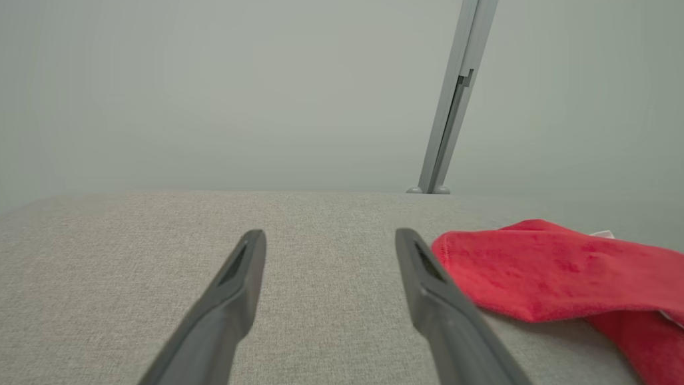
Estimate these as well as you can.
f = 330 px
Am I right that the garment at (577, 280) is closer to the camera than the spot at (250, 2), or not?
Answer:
Yep.
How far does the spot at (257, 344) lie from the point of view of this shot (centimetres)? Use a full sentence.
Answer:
The spot at (257, 344) sits 21.0 centimetres from the camera.
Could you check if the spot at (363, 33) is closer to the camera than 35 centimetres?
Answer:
Nope.
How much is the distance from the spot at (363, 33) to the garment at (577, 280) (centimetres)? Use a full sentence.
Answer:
Taking depth into account, the spot at (363, 33) and the garment at (577, 280) are 53.1 centimetres apart.
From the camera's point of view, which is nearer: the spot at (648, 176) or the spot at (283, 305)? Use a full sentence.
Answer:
Of the spot at (283, 305) and the spot at (648, 176), the one nearer the lens is the spot at (283, 305).
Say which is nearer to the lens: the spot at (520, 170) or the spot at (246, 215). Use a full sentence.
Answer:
When the spot at (520, 170) and the spot at (246, 215) are compared by distance to the camera, the closer is the spot at (246, 215).
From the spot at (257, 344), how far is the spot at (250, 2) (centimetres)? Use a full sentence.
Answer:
Going straight from the spot at (257, 344) to the spot at (250, 2) covers 55.8 centimetres.
